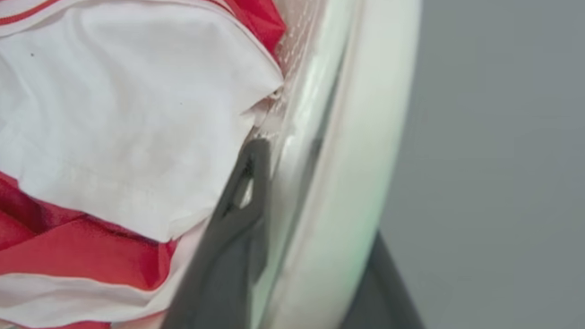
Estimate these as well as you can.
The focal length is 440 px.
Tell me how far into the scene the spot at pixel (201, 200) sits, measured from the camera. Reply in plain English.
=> The spot at pixel (201, 200) lies at roughly 21 centimeters from the camera.
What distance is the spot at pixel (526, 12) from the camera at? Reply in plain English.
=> From where the picture was taken, the spot at pixel (526, 12) is about 25 centimeters away.
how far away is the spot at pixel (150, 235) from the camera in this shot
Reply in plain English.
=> The spot at pixel (150, 235) sits 20 centimeters from the camera.
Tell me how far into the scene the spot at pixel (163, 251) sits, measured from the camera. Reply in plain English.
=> The spot at pixel (163, 251) sits 21 centimeters from the camera.
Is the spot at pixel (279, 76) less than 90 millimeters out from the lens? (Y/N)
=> N
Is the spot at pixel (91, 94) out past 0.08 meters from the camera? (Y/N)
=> Y
